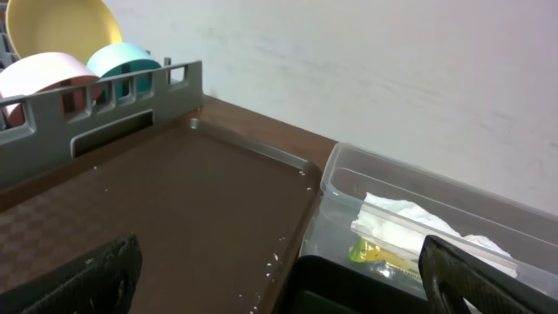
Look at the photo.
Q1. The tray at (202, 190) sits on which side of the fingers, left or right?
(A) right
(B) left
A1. B

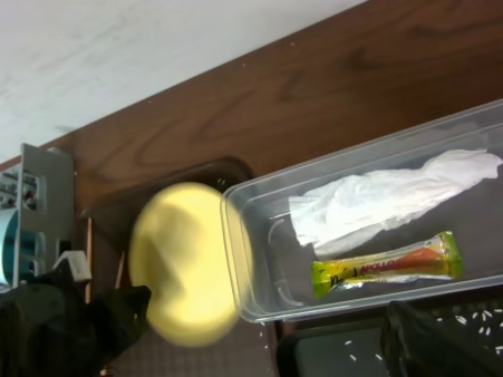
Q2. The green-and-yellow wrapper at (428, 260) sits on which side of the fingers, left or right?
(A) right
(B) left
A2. A

